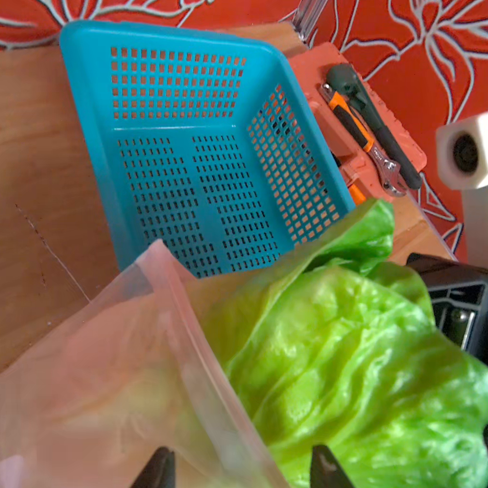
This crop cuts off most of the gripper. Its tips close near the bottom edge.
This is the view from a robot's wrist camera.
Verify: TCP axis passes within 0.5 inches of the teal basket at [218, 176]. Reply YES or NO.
NO.
